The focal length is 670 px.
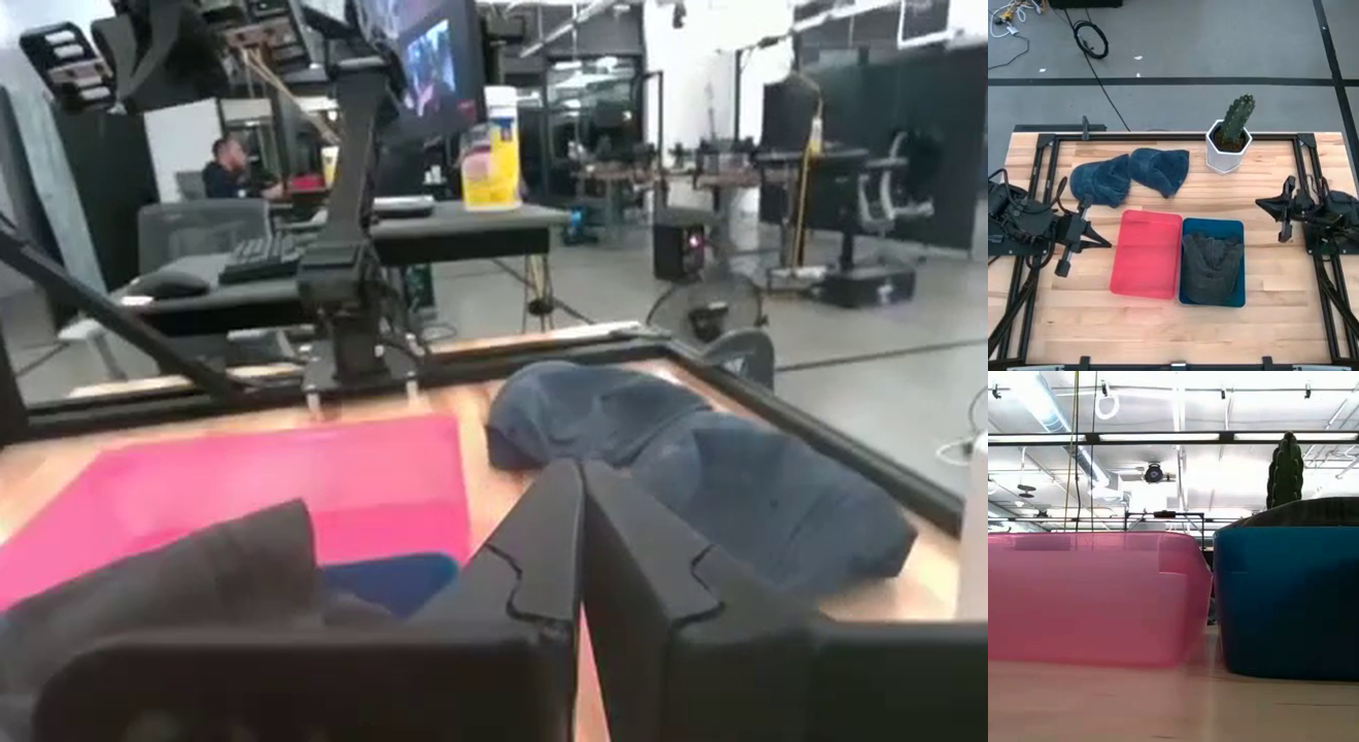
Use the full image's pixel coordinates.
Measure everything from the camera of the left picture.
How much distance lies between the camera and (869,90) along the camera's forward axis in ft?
14.344

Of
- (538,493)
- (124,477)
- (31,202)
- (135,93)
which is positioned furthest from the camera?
(31,202)

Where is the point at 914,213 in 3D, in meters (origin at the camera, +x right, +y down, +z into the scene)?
(2.847, -1.064, 4.371)

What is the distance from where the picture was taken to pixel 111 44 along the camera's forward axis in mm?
429

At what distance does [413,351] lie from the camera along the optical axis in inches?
30.90

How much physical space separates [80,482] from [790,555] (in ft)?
1.484

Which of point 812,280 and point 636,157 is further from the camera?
point 636,157

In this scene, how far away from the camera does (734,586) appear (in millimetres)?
64

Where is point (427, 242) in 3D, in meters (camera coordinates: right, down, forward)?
(-0.110, -0.213, 1.111)

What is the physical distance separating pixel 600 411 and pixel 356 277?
0.297 metres

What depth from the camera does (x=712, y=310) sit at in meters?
2.933

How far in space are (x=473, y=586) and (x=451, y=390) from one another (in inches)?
27.01

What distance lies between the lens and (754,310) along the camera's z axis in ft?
10.305

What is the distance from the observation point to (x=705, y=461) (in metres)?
0.437

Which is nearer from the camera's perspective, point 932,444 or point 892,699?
point 892,699

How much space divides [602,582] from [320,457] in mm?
444

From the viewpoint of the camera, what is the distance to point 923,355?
119.22 inches
